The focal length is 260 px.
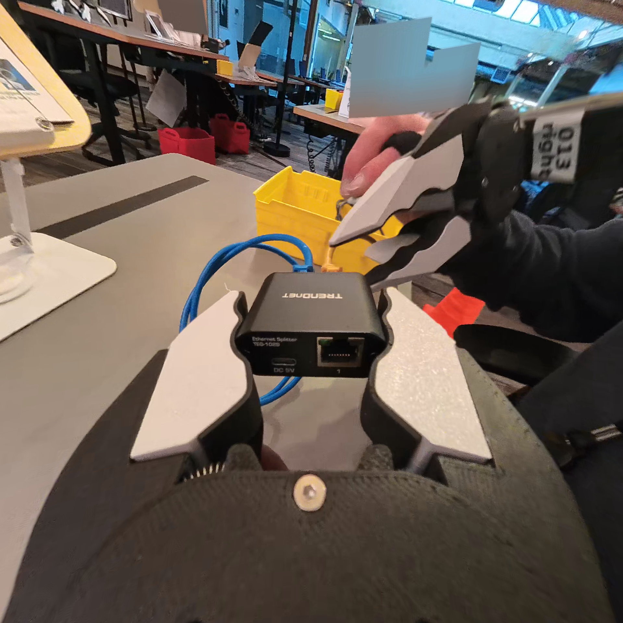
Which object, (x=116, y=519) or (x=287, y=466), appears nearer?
(x=116, y=519)

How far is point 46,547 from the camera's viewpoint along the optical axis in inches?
1.79

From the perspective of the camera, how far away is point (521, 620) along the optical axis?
3.6 cm

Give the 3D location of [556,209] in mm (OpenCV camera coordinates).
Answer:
(2423, -1013, 2587)

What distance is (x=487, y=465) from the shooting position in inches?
2.25

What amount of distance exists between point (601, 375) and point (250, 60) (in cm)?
410.4

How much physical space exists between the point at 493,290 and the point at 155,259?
1.630 feet

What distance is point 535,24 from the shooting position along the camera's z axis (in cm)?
474.4

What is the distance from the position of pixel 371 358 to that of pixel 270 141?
4.355m

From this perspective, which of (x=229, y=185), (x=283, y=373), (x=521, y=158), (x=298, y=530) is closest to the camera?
(x=298, y=530)

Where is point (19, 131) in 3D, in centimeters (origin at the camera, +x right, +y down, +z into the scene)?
(-28.2, -17.4, 25.2)

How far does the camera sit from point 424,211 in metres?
0.203

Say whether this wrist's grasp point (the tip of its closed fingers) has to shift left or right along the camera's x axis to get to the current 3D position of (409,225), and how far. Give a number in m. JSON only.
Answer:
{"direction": "right", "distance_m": 0.080}

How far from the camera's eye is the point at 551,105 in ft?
0.564

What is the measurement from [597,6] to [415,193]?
777.7cm

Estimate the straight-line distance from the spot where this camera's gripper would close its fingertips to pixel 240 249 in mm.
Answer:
82

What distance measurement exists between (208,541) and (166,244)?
506 mm

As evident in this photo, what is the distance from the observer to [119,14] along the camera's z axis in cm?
225.1

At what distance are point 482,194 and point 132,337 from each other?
375mm

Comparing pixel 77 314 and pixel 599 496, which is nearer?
pixel 599 496

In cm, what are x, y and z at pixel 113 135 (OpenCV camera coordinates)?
(-153.8, -136.5, 202.6)

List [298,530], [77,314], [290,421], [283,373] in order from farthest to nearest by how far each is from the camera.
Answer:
[77,314]
[290,421]
[283,373]
[298,530]

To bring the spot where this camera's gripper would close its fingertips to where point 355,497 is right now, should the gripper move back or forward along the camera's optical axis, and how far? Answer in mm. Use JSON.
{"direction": "back", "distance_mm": 94}

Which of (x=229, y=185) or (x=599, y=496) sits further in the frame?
(x=229, y=185)

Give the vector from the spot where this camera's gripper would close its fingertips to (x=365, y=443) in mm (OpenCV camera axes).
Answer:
(58, 154, 141)

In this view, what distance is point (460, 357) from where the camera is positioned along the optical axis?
0.085 meters

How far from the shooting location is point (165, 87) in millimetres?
2800
